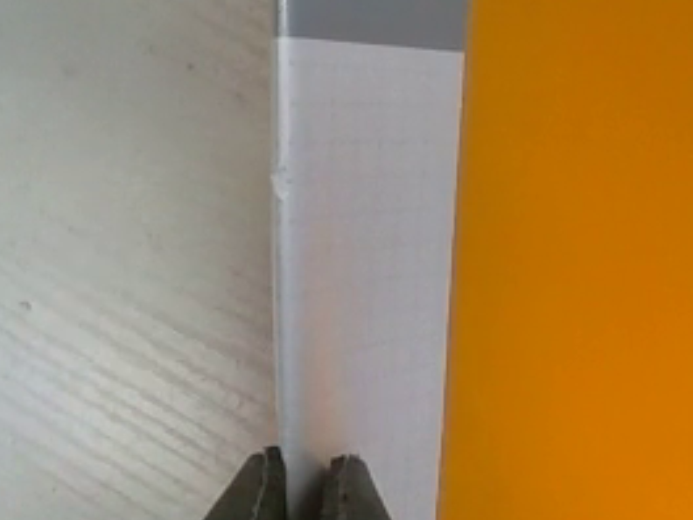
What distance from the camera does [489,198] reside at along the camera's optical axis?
21.3 centimetres

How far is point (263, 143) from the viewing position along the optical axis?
0.708 ft

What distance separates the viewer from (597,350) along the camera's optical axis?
0.214 m

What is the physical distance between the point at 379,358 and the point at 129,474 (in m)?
0.080

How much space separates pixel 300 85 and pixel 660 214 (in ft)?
0.324

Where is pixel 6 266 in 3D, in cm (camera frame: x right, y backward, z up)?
(-7.2, -21.8, -0.2)

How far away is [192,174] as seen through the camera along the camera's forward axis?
0.709 ft

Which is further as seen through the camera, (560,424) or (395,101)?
(560,424)

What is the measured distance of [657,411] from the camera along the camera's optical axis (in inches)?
8.44

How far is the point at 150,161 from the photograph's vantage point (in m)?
0.216

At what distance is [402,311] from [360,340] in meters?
0.014

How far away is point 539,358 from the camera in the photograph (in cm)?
21.5

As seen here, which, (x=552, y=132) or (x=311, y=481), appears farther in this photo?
(x=552, y=132)

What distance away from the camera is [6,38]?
214mm

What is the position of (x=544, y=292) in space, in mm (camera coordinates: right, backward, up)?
(41, -214, -7)

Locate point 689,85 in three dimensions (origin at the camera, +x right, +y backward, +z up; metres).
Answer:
(0.068, -0.208, 0.034)

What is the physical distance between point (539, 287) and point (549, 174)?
23mm

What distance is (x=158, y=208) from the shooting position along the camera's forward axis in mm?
217
